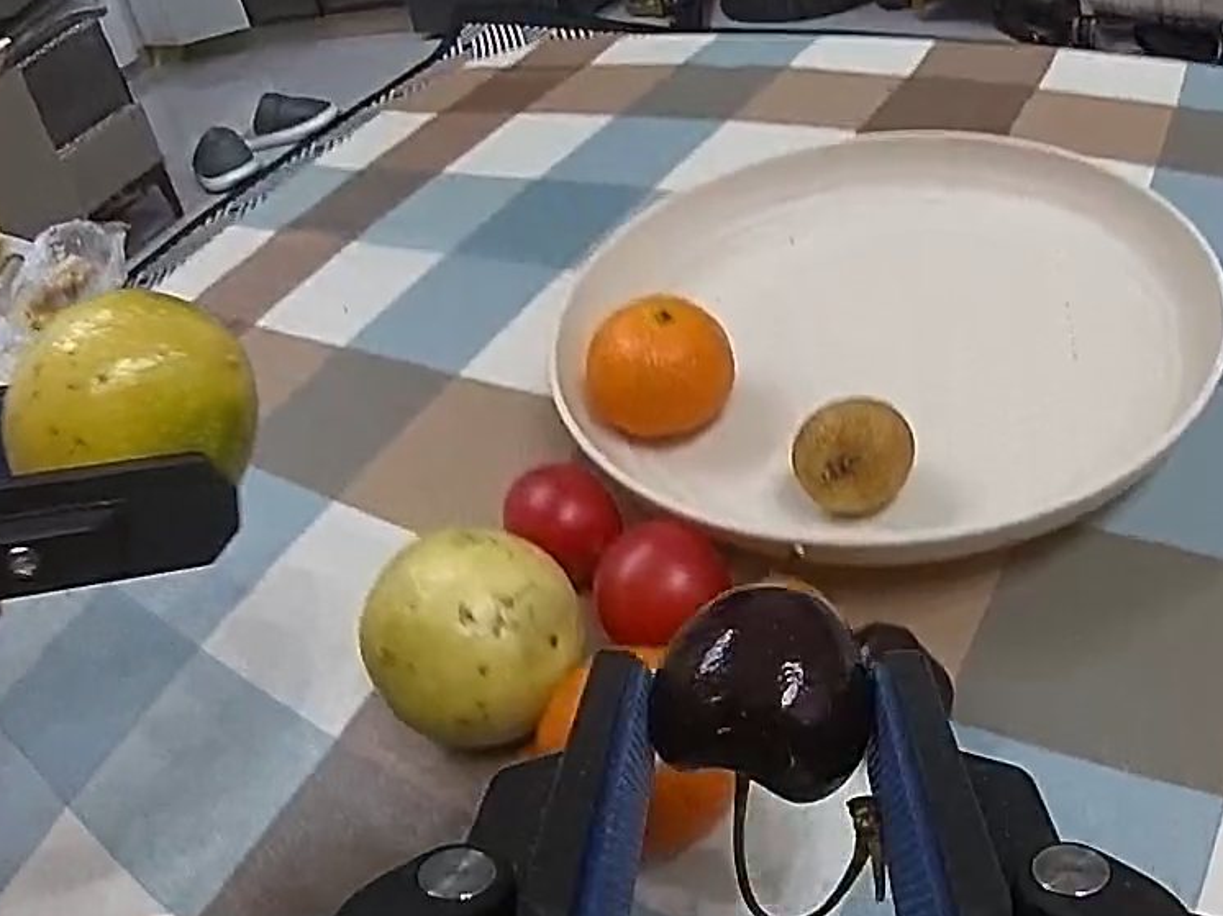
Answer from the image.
Operator: If this photo were flipped upside down, would the dark cherry at (763, 692) appear above the small brown fruit at (853, 454)?
Robot: yes
Operator: Is `depth(the dark cherry at (763, 692)) - depth(the small brown fruit at (853, 454))` positive or negative?
Robot: negative
Operator: Suppose we store range-from-camera for the dark cherry at (763, 692) and the small brown fruit at (853, 454). Which gets the maximum of the two ranges, the dark cherry at (763, 692) or the small brown fruit at (853, 454)?
Robot: the small brown fruit
Operator: If the small brown fruit at (853, 454) were knocked straight sideways toward the closer of the photo's left and right edges, which edge would it head for, left or right?
Robot: right
